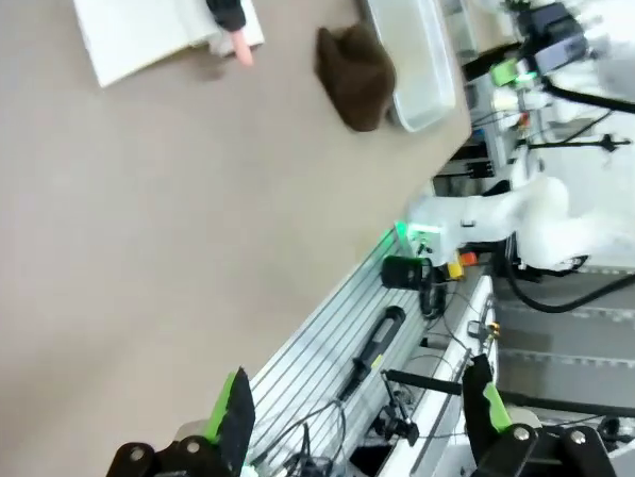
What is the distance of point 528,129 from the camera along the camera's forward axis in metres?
2.163

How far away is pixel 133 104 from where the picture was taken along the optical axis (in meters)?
0.298

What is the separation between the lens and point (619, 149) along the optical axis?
2.604 metres

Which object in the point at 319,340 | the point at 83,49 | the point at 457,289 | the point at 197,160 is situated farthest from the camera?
the point at 457,289

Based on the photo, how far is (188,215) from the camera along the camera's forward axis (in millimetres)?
349

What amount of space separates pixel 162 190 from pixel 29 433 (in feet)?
0.804

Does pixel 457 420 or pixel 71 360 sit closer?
pixel 71 360

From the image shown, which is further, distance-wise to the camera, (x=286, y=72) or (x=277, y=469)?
(x=277, y=469)

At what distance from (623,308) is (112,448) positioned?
156.81 inches

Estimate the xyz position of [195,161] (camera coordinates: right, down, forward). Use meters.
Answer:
(-0.117, -0.074, 0.352)

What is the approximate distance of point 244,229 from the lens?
1.313ft

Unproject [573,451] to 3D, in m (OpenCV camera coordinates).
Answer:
(0.066, 0.055, 0.073)

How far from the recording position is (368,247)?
58.5 cm

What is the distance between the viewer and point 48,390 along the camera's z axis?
23.9 centimetres

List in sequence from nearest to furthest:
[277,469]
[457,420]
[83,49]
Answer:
[83,49] → [277,469] → [457,420]

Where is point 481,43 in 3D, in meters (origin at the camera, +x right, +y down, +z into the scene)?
(0.826, -1.002, 1.672)

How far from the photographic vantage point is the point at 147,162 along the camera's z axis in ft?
1.029

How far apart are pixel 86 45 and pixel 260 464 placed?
2.027 feet

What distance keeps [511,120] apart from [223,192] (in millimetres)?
1935

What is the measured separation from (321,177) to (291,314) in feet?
0.583

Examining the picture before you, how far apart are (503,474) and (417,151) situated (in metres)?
0.681

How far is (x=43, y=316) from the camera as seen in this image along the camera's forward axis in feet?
0.796

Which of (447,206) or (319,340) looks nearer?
(319,340)
